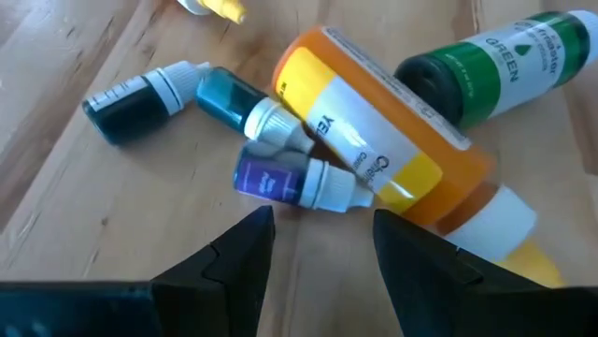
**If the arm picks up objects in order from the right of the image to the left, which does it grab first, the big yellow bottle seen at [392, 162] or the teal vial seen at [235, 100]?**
the big yellow bottle

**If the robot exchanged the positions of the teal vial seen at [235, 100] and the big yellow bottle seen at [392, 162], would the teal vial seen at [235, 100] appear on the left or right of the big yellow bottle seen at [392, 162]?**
right

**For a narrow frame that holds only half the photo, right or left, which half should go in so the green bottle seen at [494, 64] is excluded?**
left

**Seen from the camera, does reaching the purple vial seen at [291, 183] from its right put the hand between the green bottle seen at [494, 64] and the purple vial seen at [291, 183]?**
yes

